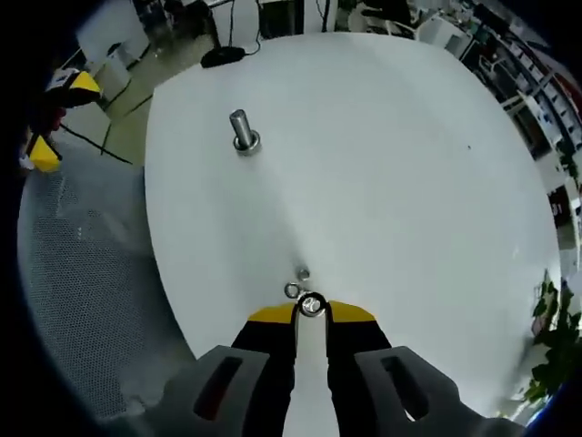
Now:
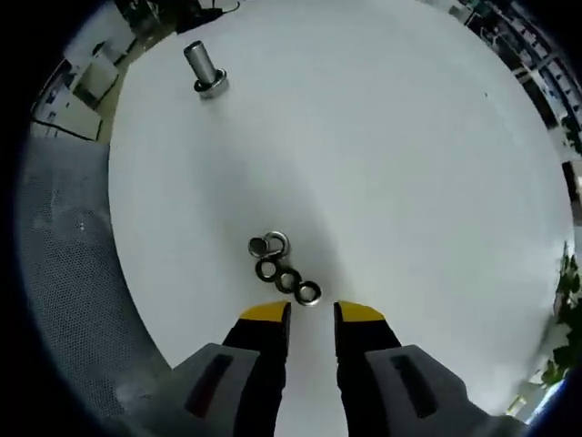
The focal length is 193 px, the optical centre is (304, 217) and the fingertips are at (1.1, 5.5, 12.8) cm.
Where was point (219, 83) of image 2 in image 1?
[255, 145]
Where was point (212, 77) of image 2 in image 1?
[249, 140]
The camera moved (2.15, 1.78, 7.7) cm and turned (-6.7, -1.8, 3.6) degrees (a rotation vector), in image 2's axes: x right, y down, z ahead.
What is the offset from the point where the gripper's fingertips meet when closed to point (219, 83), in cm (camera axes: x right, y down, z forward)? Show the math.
In image 1: (255, 145)
Lens distortion: too large to triangulate
Estimated depth ≈ 14.1 cm
Right of the camera ≈ -8.4 cm
Down from the camera ≈ -13.2 cm
From the fingertips = (right, down, depth) − fingertips = (-8.4, -13.2, 14.1) − (1.1, 5.5, 12.8) = (-9.5, -18.7, 1.3) cm
Between the fingers? no
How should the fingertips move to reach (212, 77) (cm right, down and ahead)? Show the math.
In image 1: (249, 140)
Lens distortion: too large to triangulate
Estimated depth ≈ 13.4 cm
Right of the camera ≈ -9.0 cm
Down from the camera ≈ -13.6 cm
From the fingertips = (right, down, depth) − fingertips = (-9.0, -13.6, 13.4) − (1.1, 5.5, 12.8) = (-10.1, -19.1, 0.6) cm
Between the fingers? no
